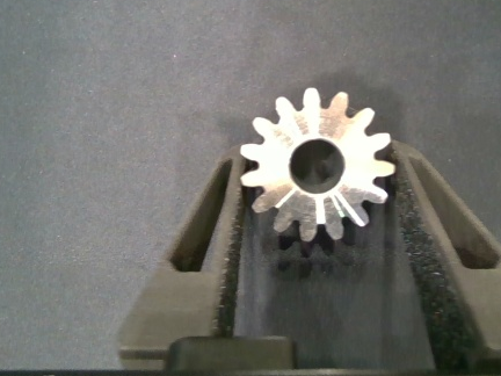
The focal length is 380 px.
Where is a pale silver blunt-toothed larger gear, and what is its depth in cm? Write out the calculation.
Location: (319, 168)
Edges: (317, 91), (317, 226)
Span in pixels = 226 - 91 = 135 px
Real span ≈ 3.8 cm
Depth = focal length × real span / span in pixels = 380 × 3.8 / 135 = 10.7 cm
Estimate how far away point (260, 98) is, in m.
0.125
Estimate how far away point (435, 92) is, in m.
0.123
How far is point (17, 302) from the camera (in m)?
0.137
